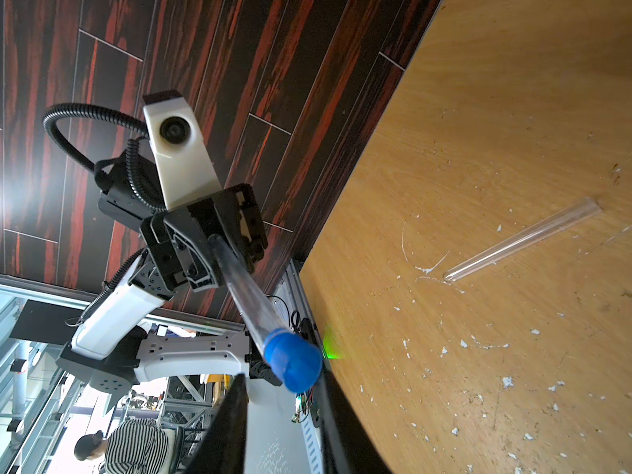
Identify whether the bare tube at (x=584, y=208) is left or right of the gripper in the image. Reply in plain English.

The bare tube at (x=584, y=208) is positioned to the gripper's right.

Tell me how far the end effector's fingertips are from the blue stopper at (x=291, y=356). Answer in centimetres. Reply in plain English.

The gap from the gripper tips to the blue stopper at (x=291, y=356) is around 1.1 centimetres.

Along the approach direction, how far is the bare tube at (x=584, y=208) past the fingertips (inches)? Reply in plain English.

The remaining forward travel before the fingers are even with the bare tube at (x=584, y=208) is 6.6 inches.

